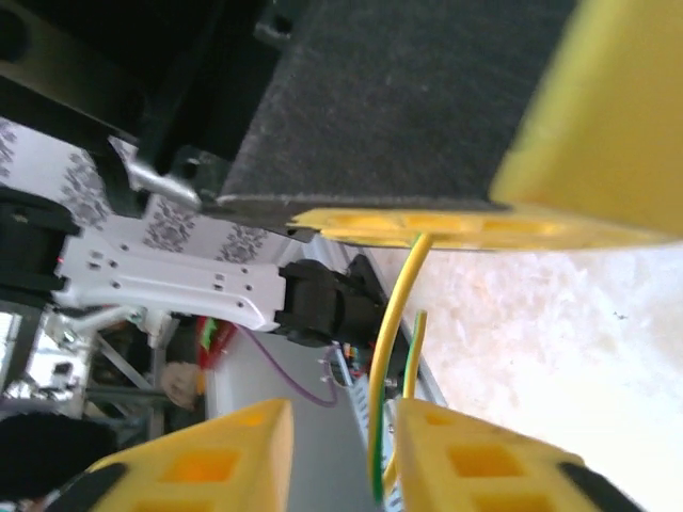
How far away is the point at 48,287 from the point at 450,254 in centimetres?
37.8

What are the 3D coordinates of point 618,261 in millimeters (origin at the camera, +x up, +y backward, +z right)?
(-1, -316, 210)

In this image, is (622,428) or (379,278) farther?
(379,278)

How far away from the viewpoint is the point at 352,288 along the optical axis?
0.55m

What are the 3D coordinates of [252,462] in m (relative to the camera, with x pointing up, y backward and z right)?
(-0.031, -0.065, -0.014)

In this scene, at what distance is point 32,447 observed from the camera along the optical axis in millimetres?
1992

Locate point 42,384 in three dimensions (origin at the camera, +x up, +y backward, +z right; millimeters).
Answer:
(-980, -3279, -2367)

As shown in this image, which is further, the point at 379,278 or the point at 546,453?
the point at 379,278

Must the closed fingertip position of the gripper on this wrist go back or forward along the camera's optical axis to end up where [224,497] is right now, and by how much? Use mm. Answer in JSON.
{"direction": "back", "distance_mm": 37}

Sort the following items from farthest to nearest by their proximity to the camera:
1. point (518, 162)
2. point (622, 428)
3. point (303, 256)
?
point (303, 256) > point (622, 428) > point (518, 162)

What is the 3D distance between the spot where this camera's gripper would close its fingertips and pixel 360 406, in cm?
45.1

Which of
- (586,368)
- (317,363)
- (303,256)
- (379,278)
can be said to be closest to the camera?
(586,368)

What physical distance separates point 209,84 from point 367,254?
0.52 meters

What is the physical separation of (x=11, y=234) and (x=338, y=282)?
34.6 cm

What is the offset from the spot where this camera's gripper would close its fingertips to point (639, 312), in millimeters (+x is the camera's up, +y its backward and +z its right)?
(-1, -203, 212)

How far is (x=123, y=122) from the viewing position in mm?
69

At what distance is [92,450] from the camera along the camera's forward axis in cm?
215.8

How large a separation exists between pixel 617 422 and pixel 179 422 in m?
3.84

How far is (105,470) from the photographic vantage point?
0.06 meters

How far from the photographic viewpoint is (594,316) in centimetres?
32.0

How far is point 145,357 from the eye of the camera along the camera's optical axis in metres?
3.65

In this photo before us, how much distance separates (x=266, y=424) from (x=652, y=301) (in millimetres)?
316

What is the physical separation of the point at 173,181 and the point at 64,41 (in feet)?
0.08

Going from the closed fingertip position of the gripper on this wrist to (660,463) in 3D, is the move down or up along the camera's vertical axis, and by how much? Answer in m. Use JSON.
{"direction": "down", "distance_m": 0.095}

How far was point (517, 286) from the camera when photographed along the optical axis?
38.2cm

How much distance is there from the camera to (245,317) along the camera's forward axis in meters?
0.42

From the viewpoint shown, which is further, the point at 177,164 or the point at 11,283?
the point at 11,283
